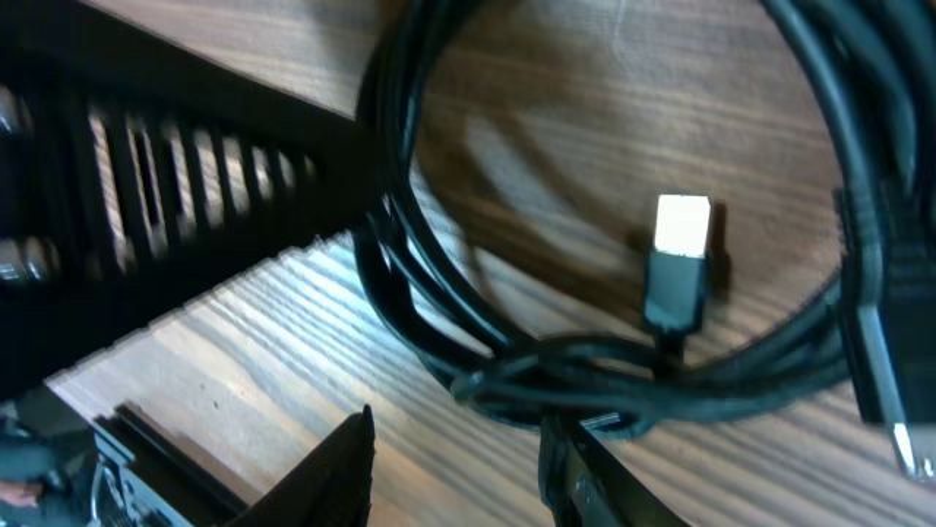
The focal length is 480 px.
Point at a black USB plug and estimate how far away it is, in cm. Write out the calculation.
Location: (677, 264)
Edges: (672, 338), (682, 195)
Span in the image = √((682 − 672)² + (338 − 195)²) = 143 px
Real span ≈ 3.5 cm
Depth = focal length × real span / span in the image = 480 × 3.5 / 143 = 11.7 cm
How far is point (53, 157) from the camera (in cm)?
7.1
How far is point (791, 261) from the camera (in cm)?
10.7
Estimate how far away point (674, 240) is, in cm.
11.1
